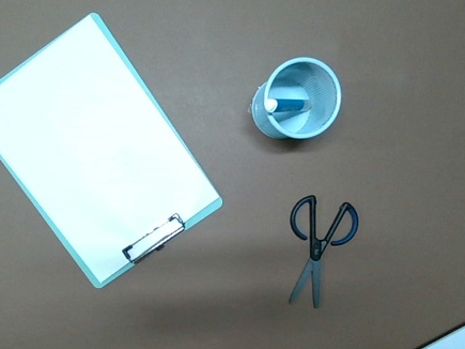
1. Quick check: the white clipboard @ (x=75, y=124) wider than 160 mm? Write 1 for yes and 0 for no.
1
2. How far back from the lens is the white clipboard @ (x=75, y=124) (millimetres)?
about 564 mm
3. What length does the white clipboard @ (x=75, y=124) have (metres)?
about 0.309 m
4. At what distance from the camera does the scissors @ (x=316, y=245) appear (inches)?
about 23.4 in
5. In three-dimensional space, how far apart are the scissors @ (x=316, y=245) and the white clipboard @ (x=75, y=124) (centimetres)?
about 37.8 cm
